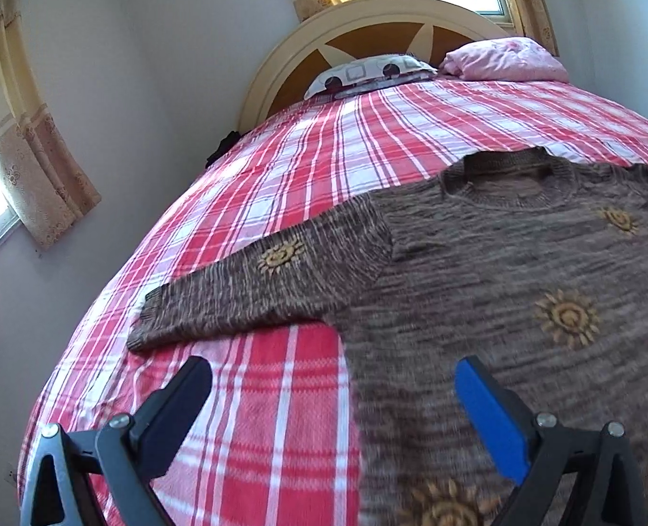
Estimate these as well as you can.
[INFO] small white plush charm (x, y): Can't see any small white plush charm.
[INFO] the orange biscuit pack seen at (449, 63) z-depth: Not in the image.
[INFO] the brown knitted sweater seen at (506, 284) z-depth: 18.6 centimeters.
